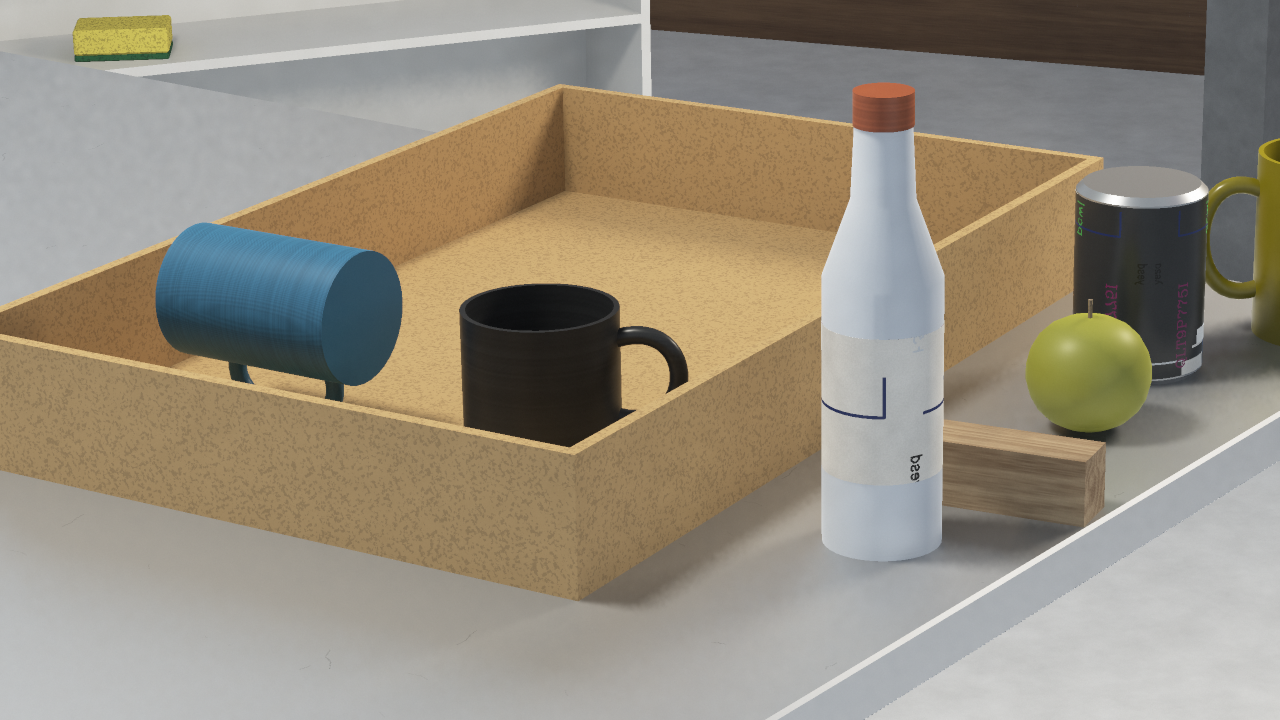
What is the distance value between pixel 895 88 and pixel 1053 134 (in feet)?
11.635

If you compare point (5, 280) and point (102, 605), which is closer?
point (102, 605)

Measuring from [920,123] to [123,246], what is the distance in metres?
3.111

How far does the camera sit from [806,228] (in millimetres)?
2200

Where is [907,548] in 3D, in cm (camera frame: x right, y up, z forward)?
(13.2, -9.3, 166.4)

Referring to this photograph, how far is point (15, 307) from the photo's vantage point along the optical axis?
72.29 inches

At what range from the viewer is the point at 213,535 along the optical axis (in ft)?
5.623

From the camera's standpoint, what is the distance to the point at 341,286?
1782 mm

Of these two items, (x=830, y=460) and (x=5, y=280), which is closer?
(x=830, y=460)

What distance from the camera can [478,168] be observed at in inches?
86.65

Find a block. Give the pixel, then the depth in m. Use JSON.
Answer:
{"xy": [1022, 473], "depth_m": 1.708}

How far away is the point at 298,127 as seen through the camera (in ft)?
8.138

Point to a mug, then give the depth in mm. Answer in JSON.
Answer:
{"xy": [279, 304], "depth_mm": 1786}

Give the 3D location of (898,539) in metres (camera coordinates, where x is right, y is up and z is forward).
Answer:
(0.127, -0.088, 1.661)

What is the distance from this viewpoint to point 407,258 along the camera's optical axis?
2148 millimetres

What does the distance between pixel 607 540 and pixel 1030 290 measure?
18.58 inches

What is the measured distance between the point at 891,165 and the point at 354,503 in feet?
1.039

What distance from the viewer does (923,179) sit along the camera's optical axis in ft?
7.034

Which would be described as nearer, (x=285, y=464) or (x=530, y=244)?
(x=285, y=464)
